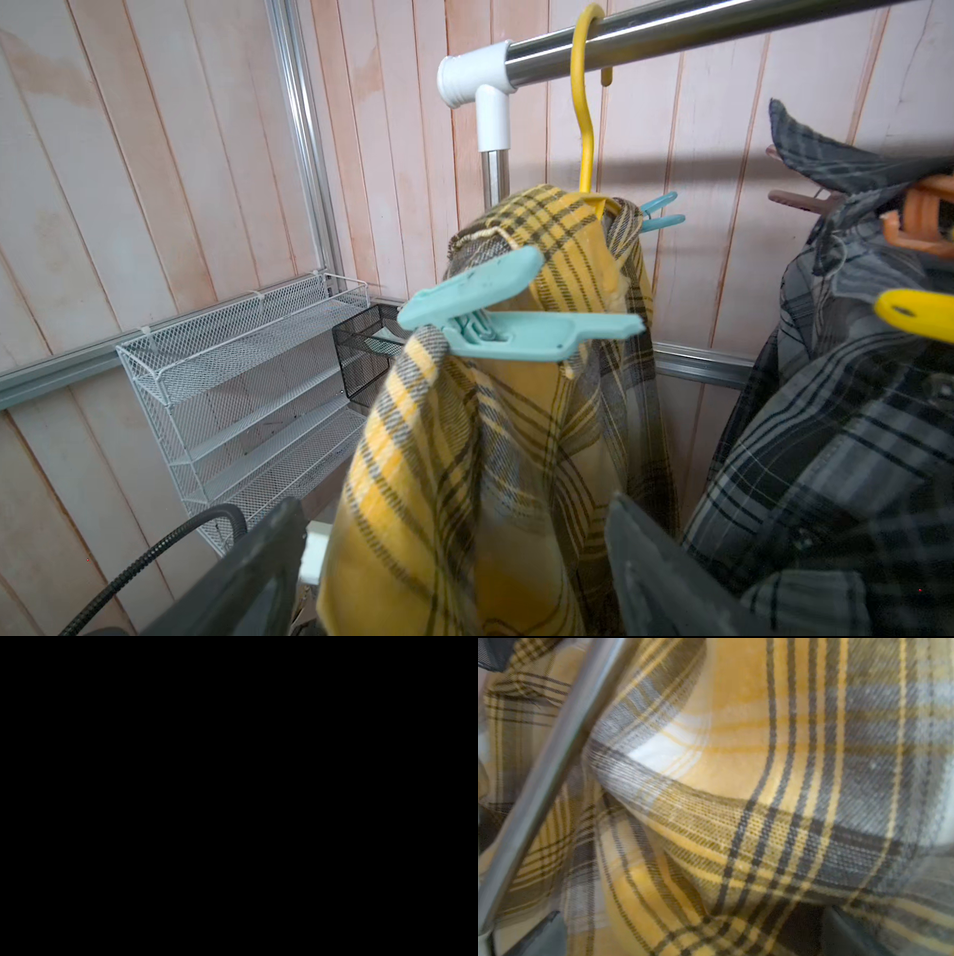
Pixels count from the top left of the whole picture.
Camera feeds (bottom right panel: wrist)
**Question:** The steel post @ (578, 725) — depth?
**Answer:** 16.4 cm

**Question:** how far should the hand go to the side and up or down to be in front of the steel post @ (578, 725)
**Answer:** Left: 7.3 cm, up: 3.7 cm

